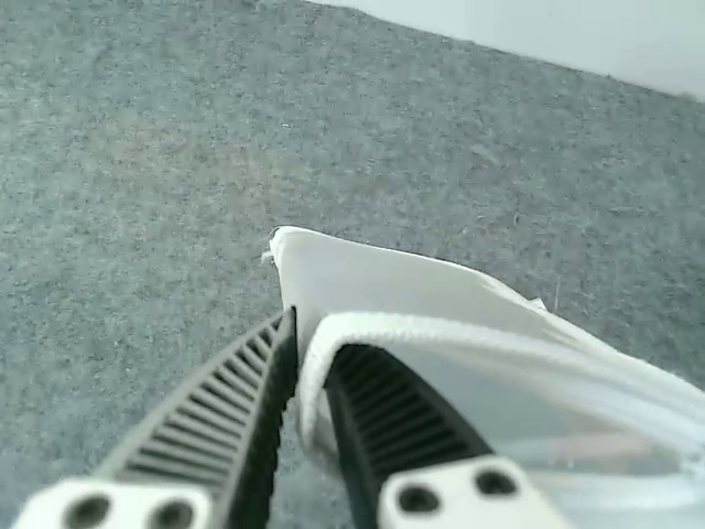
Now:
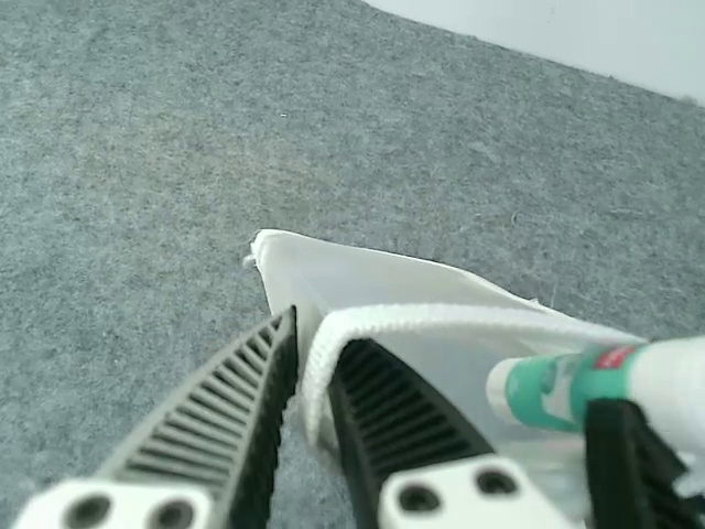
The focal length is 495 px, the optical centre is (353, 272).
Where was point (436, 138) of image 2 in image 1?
[437, 143]
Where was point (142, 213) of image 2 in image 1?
[150, 225]
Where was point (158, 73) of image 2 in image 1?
[162, 88]
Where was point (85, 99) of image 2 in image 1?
[92, 116]
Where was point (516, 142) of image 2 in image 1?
[515, 144]
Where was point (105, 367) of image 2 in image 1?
[117, 376]
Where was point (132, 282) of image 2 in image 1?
[142, 293]
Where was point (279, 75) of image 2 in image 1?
[280, 86]
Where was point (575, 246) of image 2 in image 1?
[577, 245]
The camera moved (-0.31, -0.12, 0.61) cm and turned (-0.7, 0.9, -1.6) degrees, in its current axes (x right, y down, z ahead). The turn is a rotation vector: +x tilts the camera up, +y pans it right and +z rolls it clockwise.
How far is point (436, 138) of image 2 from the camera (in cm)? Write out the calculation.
Same point in image 1: (437, 143)
Lens distortion: small
Without the rotation = (437, 143) rotated by (0.7, -0.9, 1.6) degrees = (433, 139)
Shift in x = 433 - 436 = -3 px, too small to triangulate
Estimated depth ≈ 48.4 cm
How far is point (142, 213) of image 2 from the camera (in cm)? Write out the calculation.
Same point in image 1: (150, 225)
Lens distortion: small
Without the rotation = (150, 225) rotated by (0.7, -0.9, 1.6) degrees = (142, 213)
Shift in x = 142 - 142 = 0 px, too small to triangulate
Estimated depth ≈ 40.0 cm
